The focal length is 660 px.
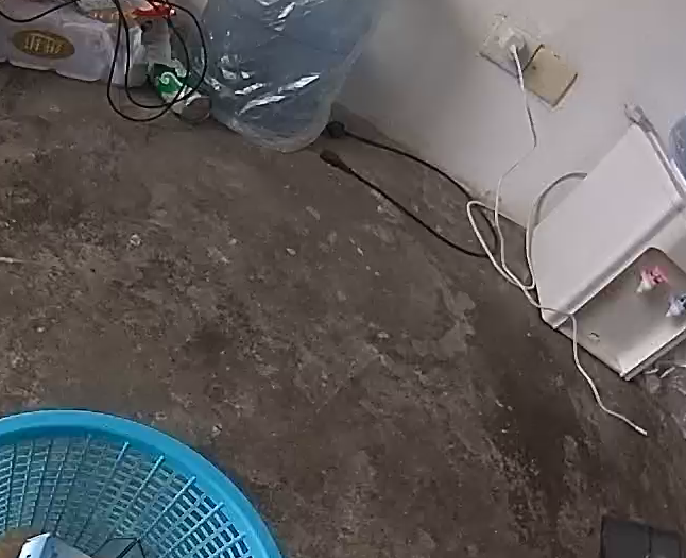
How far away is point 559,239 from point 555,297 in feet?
0.40

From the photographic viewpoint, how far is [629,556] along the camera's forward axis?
7.02 inches

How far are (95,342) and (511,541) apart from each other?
581 millimetres

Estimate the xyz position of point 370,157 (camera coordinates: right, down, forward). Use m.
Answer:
(0.056, -0.222, 1.196)

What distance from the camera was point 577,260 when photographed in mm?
1163

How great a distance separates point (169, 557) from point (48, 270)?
1.287 feet

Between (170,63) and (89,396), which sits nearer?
(89,396)

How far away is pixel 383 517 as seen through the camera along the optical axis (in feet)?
2.33

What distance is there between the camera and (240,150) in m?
1.00

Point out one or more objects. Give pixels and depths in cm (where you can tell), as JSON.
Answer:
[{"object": "spare water jug", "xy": [303, 3]}, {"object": "wall socket", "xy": [531, 62], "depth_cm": 114.2}, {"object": "water dispenser", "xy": [648, 258]}]

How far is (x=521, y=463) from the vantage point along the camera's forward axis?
90.4cm

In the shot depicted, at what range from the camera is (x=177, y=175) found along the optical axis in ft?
2.91

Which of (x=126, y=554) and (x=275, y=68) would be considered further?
(x=275, y=68)

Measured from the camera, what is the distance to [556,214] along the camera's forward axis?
1.26 meters

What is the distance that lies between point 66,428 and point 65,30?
0.73 metres

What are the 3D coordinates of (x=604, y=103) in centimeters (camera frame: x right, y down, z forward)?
(51.5, -34.8, 116.0)

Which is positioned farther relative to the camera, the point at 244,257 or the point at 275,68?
the point at 275,68

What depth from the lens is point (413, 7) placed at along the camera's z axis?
43.81 inches
